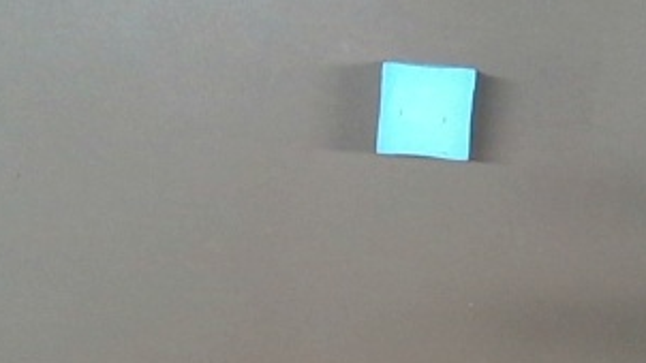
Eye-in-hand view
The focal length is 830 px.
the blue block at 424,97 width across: 60 mm
